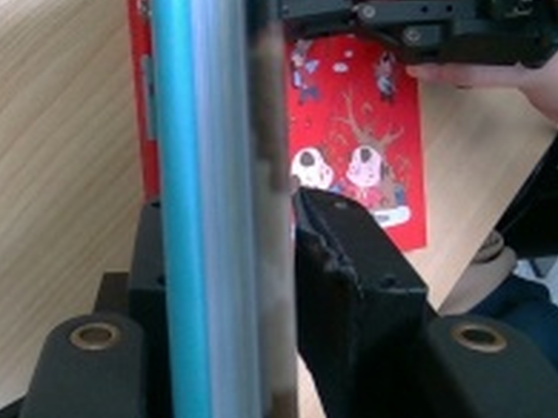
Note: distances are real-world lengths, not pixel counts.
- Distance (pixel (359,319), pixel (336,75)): 27.1 cm
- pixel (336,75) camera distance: 33.7 cm
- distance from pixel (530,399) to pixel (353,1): 27.0 cm
